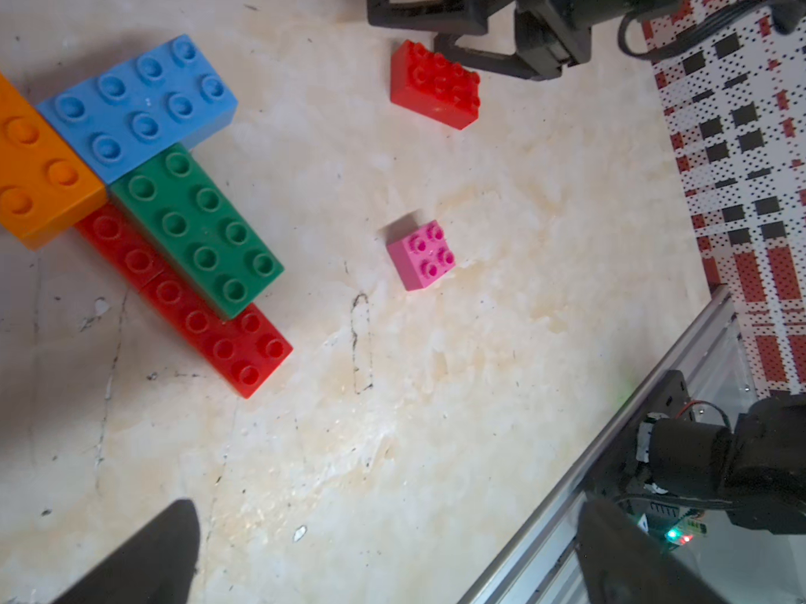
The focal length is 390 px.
offset to the small pink studded square brick located at 422,257, gripper frame:
2.2 centimeters right, then 0.1 centimeters up, then 16.5 centimeters forward.
finger alignment to the green brick located at 167,194:
8.6 centimeters left, then 5.4 centimeters up.
vertical gripper jog to the blue brick located at 163,100 in wrist frame:
8.4 centimeters up.
the green brick located at 167,194 along-axis offset from the gripper tips:
9.2 centimeters.
forward TCP travel left to the blue brick located at 163,100:
11.1 centimeters.
lateral correction for the blue brick located at 163,100:
Left.
